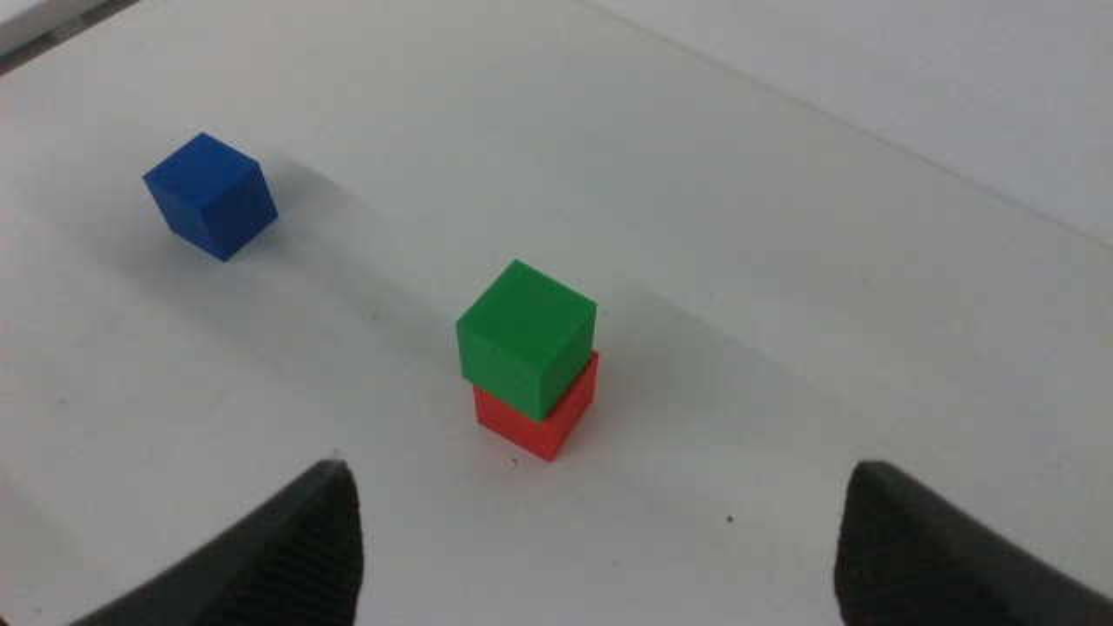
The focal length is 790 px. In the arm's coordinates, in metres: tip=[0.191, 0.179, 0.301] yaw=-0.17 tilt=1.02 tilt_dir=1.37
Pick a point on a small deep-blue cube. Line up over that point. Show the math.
Small deep-blue cube: at (206, 185)
Where the gripper would land: below the picture
Error right in the picture ~ -0.211 m
Error up in the picture ~ 0.308 m
Picture right, in the arm's axes = (cos(yaw), sin(yaw)) = (cos(-0.17), sin(-0.17)) = (0.986, -0.169)
Picture up, in the arm's axes = (-sin(yaw), cos(yaw)) = (0.169, 0.986)
Move = error right * picture right + error up * picture up = -0.211 * (0.986, -0.169) + 0.308 * (0.169, 0.986) = (-0.156, 0.339) m
Target = tip + move = (0.191, 0.179) + (-0.156, 0.339) = (0.035, 0.518) m
Length of the move = sqrt((-0.156)**2 + 0.339**2) = 0.373 m
Already lined up (within 0.02 m)? 0.373 >= 0.02, so no
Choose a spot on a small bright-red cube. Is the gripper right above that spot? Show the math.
Small bright-red cube: at (539, 435)
Where the gripper would land: below the picture
Error right in the picture ~ -0.003 m
Error up in the picture ~ 0.162 m
Picture right, in the arm's axes = (cos(yaw), sin(yaw)) = (cos(-0.17), sin(-0.17)) = (0.986, -0.169)
Picture up, in the arm's axes = (-sin(yaw), cos(yaw)) = (0.169, 0.986)
Move = error right * picture right + error up * picture up = -0.003 * (0.986, -0.169) + 0.162 * (0.169, 0.986) = (0.024, 0.160) m
Target = tip + move = (0.191, 0.179) + (0.024, 0.160) = (0.215, 0.339) m
Length of the move = sqrt(0.024**2 + 0.160**2) = 0.162 m
Lined up (within 0.02 m)? 0.162 >= 0.02, so no
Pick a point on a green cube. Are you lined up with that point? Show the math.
Green cube: at (527, 324)
Where the gripper would land: below the picture
Error right in the picture ~ -0.013 m
Error up in the picture ~ 0.179 m
Picture right, in the arm's axes = (cos(yaw), sin(yaw)) = (cos(-0.17), sin(-0.17)) = (0.986, -0.169)
Picture up, in the arm's axes = (-sin(yaw), cos(yaw)) = (0.169, 0.986)
Move = error right * picture right + error up * picture up = -0.013 * (0.986, -0.169) + 0.179 * (0.169, 0.986) = (0.017, 0.179) m
Target = tip + move = (0.191, 0.179) + (0.017, 0.179) = (0.208, 0.358) m
Length of the move = sqrt(0.017**2 + 0.179**2) = 0.180 m
Lined up (within 0.02 m)? 0.180 >= 0.02, so no
